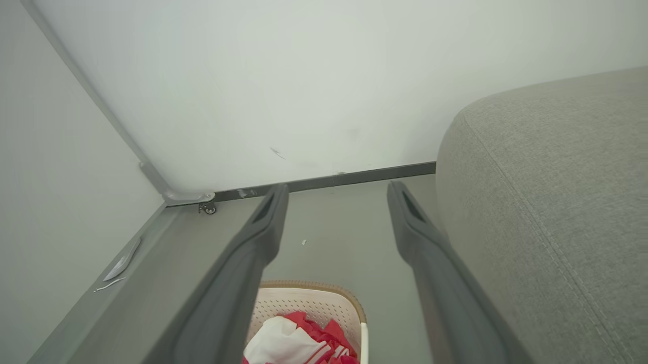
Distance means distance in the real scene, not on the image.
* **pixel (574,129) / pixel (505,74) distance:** 41 cm
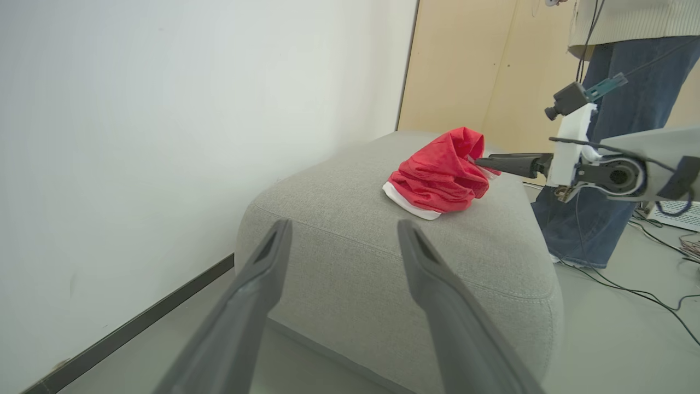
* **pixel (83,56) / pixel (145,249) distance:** 37 cm
